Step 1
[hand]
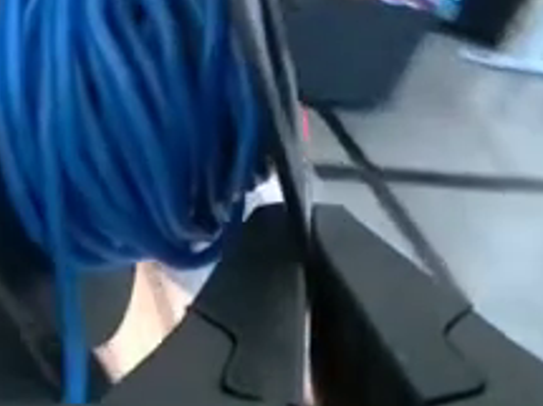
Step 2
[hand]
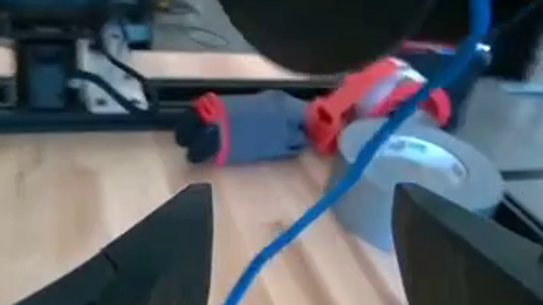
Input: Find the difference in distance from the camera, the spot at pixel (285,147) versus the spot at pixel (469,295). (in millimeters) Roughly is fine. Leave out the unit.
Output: 407
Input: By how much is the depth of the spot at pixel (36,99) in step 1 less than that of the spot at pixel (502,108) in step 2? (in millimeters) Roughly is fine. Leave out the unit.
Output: 2832
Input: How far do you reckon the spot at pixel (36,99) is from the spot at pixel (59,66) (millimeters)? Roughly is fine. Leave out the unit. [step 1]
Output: 7
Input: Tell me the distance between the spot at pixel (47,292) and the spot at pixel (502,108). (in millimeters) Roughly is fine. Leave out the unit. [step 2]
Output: 3171
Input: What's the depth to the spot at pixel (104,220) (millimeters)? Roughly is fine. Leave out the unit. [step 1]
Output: 117
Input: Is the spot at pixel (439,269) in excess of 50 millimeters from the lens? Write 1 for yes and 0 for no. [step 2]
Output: 1
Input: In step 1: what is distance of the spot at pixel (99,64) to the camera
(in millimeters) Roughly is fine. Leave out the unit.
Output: 112
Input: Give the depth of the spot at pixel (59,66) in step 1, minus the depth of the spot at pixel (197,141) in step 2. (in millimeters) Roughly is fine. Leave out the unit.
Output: -334
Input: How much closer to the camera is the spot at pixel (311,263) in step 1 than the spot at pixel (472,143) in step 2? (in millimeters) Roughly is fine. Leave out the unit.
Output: 2438
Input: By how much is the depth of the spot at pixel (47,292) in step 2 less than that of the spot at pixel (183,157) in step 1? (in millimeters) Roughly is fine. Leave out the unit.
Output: 53
